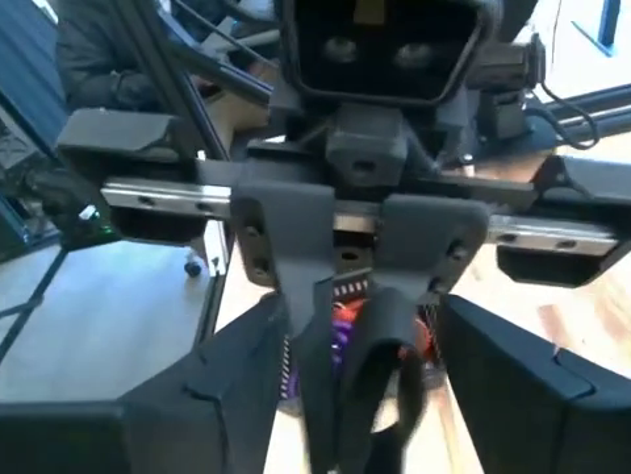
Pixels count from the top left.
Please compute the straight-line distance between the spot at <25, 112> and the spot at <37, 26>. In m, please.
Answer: 0.497
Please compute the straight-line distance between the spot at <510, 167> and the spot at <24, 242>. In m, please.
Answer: 2.693
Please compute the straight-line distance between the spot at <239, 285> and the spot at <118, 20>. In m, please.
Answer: 0.300
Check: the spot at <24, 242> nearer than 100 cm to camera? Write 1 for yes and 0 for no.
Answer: 0
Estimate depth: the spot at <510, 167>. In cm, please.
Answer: 50.9
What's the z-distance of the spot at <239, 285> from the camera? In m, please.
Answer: 0.499
